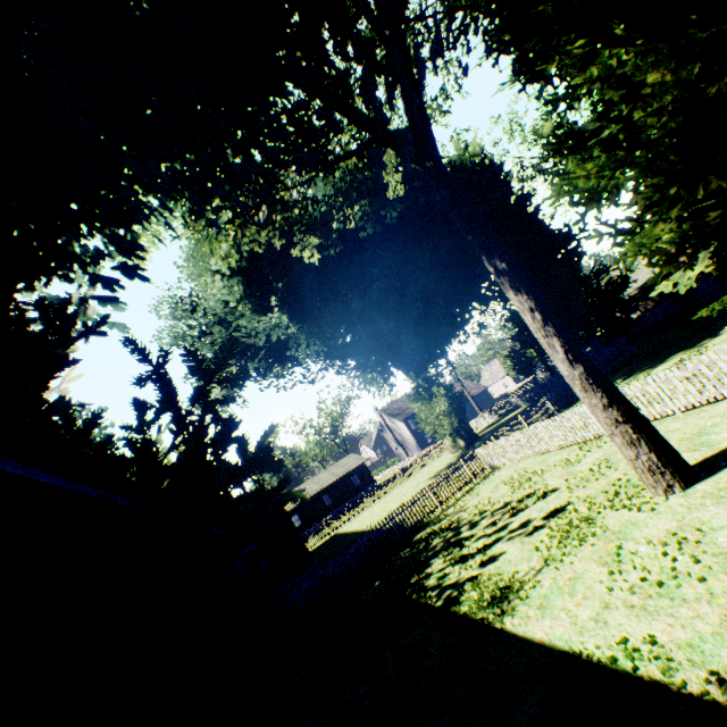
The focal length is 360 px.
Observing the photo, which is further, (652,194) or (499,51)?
(499,51)

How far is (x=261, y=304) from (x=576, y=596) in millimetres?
26362

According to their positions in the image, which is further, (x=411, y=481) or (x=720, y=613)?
(x=411, y=481)

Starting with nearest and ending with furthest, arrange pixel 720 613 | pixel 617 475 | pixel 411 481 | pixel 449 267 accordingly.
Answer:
1. pixel 720 613
2. pixel 617 475
3. pixel 449 267
4. pixel 411 481

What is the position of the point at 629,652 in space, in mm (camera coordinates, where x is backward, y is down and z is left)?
(-4500, 3579, -3298)

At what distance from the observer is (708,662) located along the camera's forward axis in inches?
154

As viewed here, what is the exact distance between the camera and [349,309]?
135 feet

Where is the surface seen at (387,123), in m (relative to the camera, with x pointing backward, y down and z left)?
(-4.67, -3.09, -0.31)

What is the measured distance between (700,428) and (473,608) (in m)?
7.16

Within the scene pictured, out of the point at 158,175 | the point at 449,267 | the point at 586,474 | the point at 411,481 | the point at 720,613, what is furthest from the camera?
the point at 411,481

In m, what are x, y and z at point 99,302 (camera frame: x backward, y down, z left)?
(-5.65, -0.94, 4.10)

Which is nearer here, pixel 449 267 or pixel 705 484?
pixel 705 484

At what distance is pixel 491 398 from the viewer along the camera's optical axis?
2876 inches

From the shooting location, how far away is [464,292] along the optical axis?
30969mm

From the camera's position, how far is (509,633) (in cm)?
632

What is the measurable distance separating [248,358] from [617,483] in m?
33.6

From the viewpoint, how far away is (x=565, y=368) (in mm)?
8047

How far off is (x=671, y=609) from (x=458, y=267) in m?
28.0

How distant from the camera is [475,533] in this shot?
39.1ft

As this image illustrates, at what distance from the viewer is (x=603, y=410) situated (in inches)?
303

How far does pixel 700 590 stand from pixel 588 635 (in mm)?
1574

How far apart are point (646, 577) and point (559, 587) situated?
154cm

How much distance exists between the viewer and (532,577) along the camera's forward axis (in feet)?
24.5
